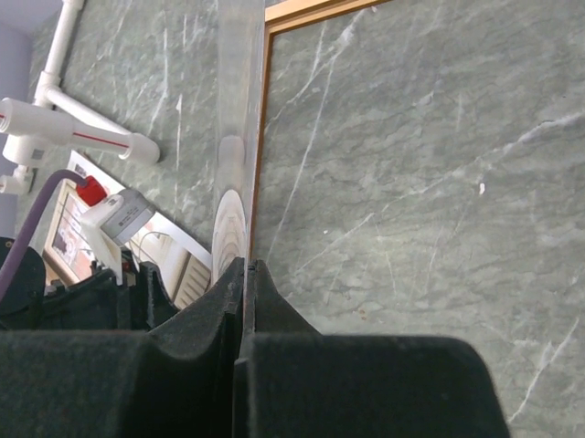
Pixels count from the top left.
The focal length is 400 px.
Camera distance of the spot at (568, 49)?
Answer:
10.7 in
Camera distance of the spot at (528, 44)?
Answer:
11.2 in
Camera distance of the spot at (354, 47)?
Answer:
14.2 in
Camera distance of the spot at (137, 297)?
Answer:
12.6 in
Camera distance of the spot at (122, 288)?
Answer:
12.2 in
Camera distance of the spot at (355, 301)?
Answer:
13.3 in
